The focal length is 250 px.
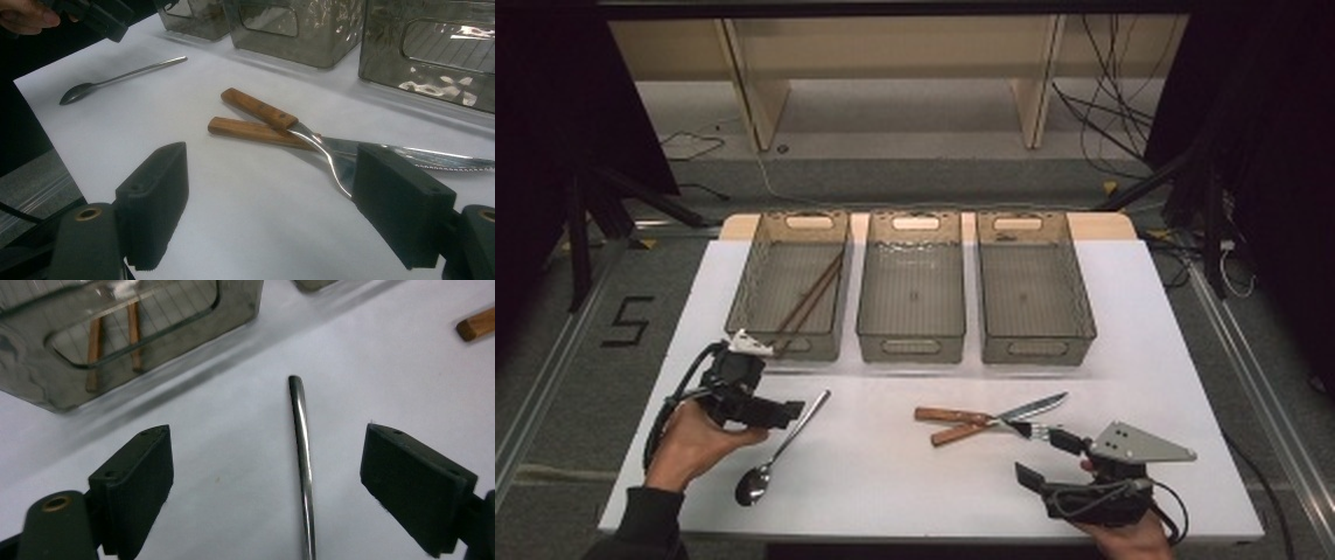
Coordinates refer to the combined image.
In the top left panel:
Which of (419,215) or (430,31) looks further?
(430,31)

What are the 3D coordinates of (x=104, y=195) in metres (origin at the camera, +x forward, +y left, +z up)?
(0.207, 0.117, -0.046)

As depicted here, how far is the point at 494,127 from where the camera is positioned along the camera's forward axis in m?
0.175

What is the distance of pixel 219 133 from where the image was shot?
225mm

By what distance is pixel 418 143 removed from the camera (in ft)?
0.590

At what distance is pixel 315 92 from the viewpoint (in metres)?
0.244

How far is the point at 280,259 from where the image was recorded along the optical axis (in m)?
0.144

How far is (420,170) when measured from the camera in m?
0.077

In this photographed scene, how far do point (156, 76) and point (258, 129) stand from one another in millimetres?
197

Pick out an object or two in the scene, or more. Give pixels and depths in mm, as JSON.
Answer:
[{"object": "wooden-handled steel knife", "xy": [418, 156], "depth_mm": 172}, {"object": "wooden-handled steel fork", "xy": [280, 119], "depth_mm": 198}]

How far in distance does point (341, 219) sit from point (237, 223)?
0.065 m

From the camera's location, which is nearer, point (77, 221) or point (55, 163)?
point (77, 221)

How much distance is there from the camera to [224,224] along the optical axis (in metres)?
0.167

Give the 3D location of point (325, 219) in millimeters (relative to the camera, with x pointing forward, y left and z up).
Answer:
(155, -48, -49)

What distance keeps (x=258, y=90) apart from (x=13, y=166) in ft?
5.459

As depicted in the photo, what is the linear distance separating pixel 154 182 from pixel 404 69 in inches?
8.36

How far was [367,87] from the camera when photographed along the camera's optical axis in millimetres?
233

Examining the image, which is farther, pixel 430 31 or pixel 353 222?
pixel 430 31
